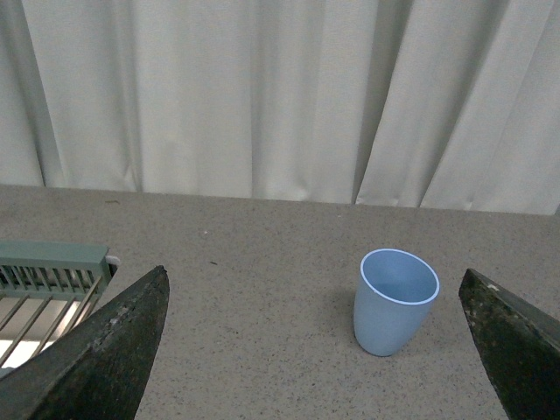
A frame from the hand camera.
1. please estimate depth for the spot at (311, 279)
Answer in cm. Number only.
49.0
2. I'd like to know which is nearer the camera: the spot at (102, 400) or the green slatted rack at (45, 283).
spot at (102, 400)
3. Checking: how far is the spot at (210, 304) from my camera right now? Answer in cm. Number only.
44.4
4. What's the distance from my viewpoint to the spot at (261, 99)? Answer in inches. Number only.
22.6
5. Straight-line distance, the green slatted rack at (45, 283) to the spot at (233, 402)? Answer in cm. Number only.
35.0
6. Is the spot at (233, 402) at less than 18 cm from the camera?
no
